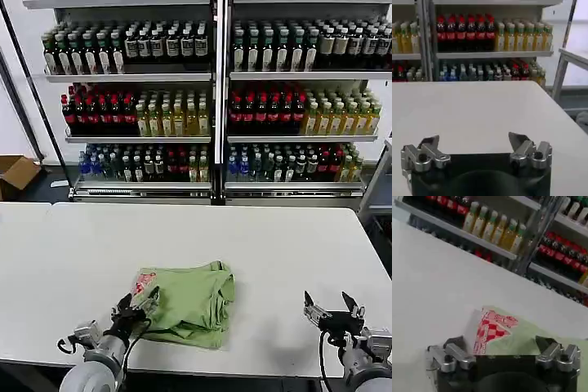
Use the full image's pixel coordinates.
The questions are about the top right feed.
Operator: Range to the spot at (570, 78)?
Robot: 2.36m
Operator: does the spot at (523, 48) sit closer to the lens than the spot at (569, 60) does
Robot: No
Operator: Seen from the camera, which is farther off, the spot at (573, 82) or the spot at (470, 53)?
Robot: The spot at (573, 82)
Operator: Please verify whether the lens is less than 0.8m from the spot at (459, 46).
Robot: No
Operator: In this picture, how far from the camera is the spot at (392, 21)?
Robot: 1.38m
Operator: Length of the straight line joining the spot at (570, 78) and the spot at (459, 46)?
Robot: 1.63m
